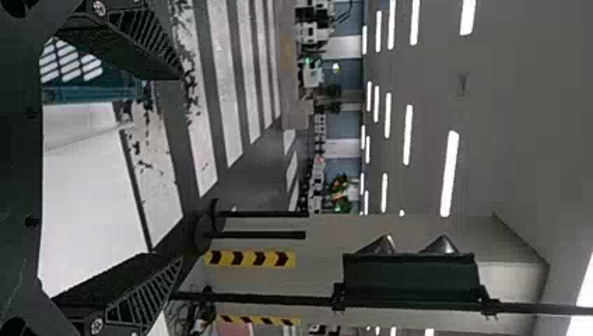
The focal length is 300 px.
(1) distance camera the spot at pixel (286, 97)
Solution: Approximately 656.1 cm.
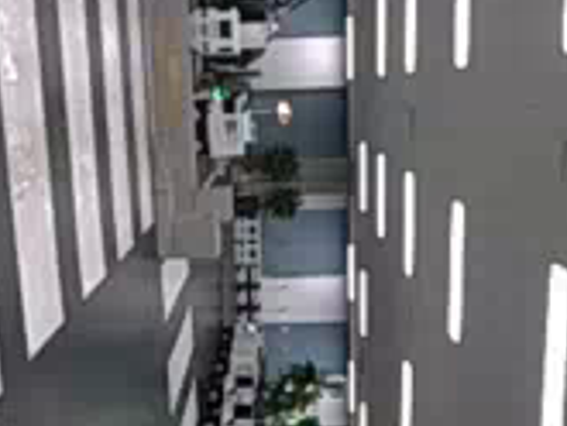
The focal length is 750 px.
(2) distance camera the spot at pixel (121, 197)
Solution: Approximately 506.1 cm.
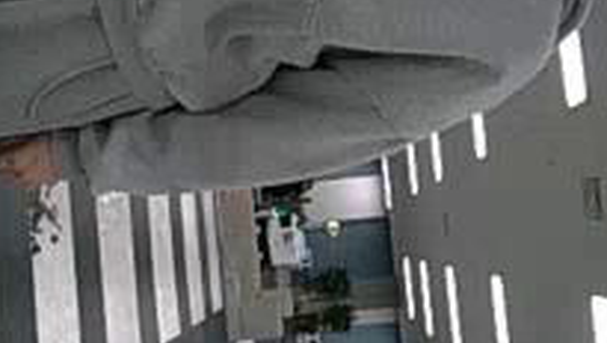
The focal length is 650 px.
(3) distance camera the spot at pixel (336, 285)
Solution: Approximately 1320.4 cm.
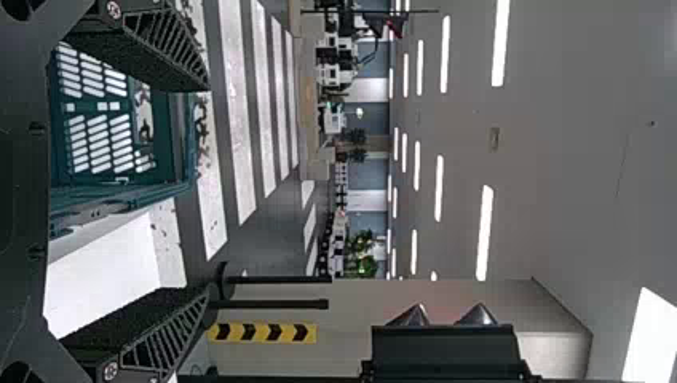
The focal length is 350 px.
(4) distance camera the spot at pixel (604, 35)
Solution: Approximately 219.6 cm.
